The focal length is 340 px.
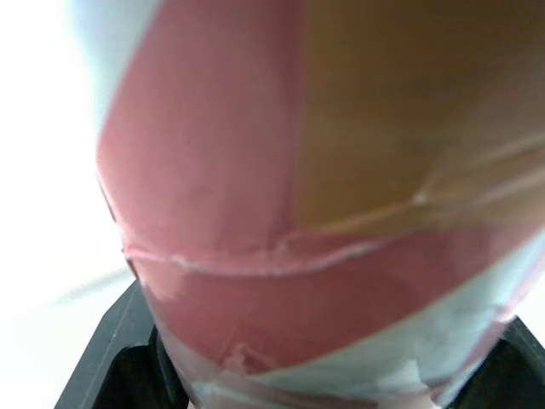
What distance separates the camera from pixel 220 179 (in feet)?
0.208

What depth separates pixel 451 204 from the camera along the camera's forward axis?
0.208ft

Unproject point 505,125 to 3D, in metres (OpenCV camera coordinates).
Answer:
(0.042, -0.014, 0.060)

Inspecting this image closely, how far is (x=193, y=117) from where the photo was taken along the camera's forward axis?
0.062 metres

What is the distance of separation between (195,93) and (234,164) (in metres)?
0.015

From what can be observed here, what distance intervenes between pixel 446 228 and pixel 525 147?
23 mm

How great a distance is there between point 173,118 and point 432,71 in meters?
0.047

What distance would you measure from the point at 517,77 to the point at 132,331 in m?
0.081

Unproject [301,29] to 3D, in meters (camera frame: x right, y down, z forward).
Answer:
(0.004, -0.026, 0.050)

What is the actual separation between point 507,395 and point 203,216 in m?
0.069

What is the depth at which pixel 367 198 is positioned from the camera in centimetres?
6.0

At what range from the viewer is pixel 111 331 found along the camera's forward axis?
2.44 inches

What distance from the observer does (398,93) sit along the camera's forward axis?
0.176ft

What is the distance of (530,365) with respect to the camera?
0.063 m

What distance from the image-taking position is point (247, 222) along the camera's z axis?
2.50 inches

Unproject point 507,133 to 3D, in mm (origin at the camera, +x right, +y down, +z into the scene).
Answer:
(43, -13, 61)

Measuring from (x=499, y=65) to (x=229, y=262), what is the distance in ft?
0.188

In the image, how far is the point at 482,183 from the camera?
0.065 metres
